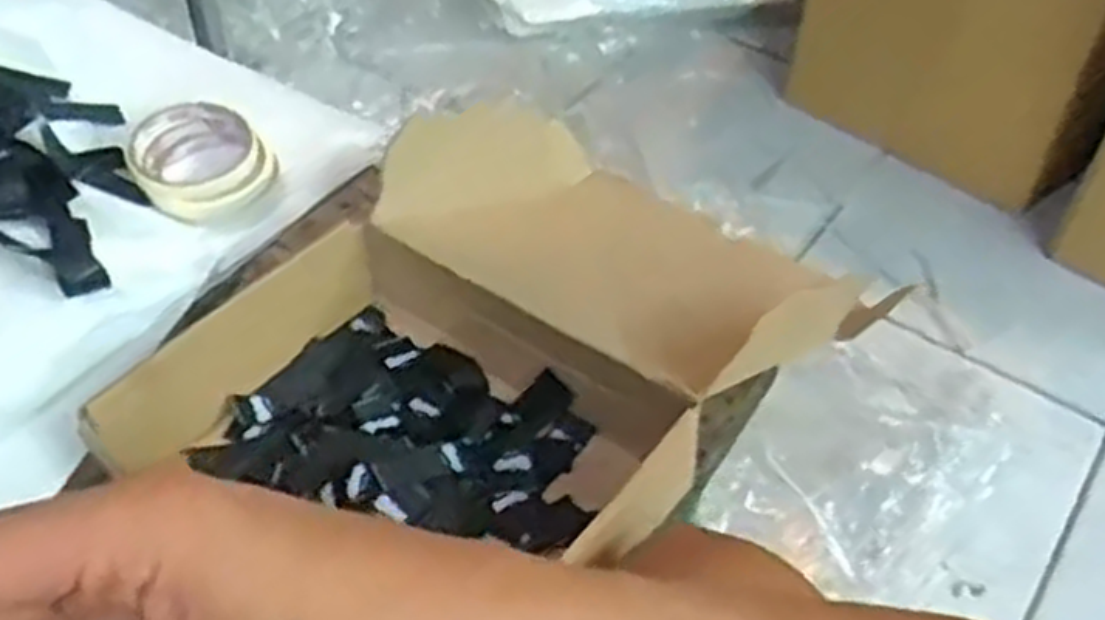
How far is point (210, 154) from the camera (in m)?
0.753
